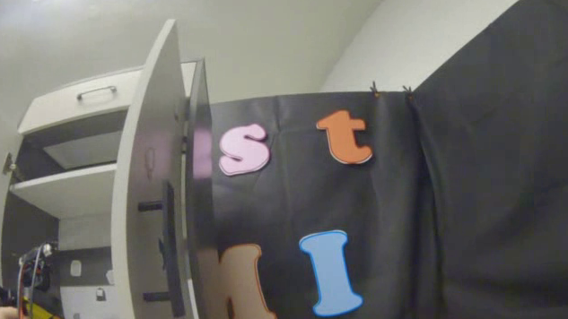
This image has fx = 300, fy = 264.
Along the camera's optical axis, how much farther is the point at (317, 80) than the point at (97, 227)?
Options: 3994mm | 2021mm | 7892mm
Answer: 2021mm
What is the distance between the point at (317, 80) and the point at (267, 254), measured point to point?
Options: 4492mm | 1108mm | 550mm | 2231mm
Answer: 2231mm
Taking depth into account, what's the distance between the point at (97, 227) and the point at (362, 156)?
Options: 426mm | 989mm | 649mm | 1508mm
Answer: 989mm
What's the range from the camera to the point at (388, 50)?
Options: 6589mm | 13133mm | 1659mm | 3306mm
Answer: 1659mm
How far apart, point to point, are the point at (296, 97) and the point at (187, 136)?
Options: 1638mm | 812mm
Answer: 812mm
